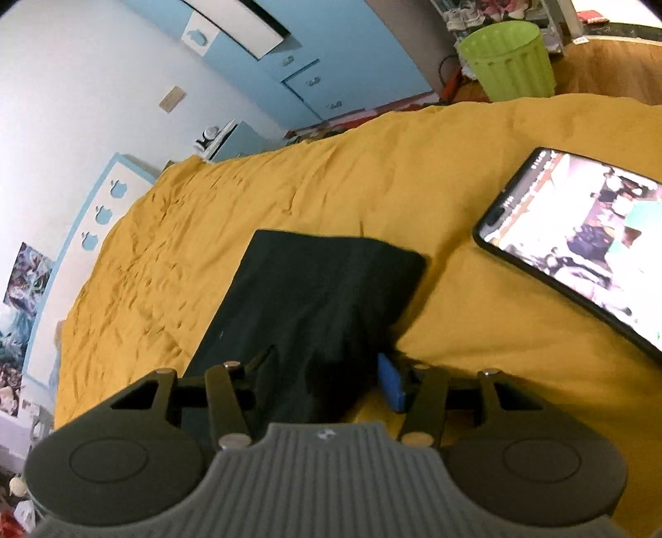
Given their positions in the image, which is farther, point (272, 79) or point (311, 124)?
point (311, 124)

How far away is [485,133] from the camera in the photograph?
7.36 inches

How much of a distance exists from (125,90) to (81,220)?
85.8 centimetres

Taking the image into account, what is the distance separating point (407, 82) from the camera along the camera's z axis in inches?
45.49

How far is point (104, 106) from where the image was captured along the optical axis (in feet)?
4.262

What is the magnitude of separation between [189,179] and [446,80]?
122.8cm

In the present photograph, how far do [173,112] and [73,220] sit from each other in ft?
3.044

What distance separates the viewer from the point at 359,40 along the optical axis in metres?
1.016

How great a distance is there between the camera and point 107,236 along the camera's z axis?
1.327 metres

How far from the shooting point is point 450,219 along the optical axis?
0.167 metres

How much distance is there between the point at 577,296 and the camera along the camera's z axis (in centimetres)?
9.4

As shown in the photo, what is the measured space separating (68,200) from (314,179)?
1.880 m

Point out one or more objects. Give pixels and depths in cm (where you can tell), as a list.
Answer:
- mustard-yellow wrinkled bedcover (257, 202): 42.3 cm
- pants (319, 298)
- lit screen (579, 244): 10.2 cm
- lime-green ribbed plastic bin (511, 62): 63.3 cm

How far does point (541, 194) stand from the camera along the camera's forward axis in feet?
0.420

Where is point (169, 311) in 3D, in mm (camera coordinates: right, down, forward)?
(-279, 63, 488)

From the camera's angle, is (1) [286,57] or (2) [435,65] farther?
(1) [286,57]

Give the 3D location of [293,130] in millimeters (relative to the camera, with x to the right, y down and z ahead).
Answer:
(-255, -1072, 2082)

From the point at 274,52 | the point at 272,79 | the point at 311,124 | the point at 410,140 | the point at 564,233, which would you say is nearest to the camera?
the point at 564,233
